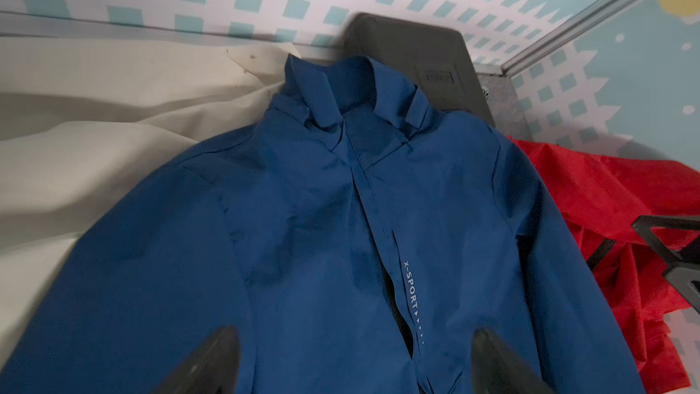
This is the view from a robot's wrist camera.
The lateral offset of the jacket at x=359, y=228 from the gripper fingertips is 0.7 cm to the right.
Looking through the camera, the jacket at x=359, y=228 is about 30.7 cm away.
